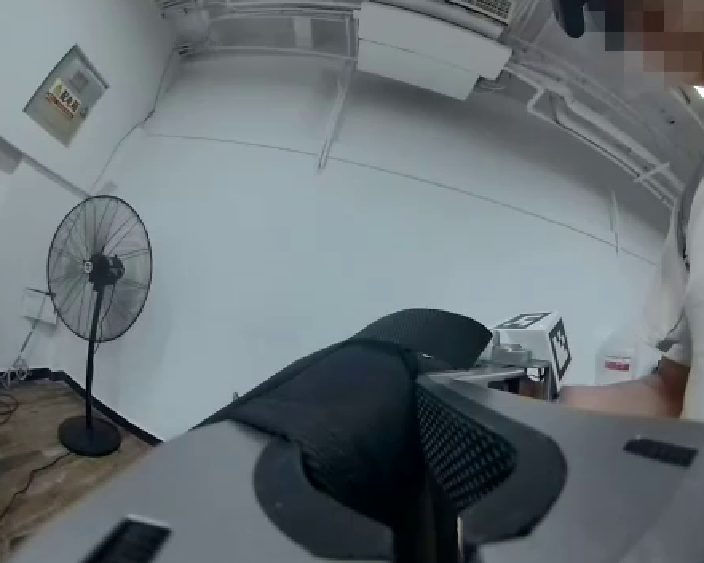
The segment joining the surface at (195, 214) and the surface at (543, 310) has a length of 2.4 meters.
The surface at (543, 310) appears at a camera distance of 1.3 meters.
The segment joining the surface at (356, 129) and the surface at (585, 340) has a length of 2.3 meters.
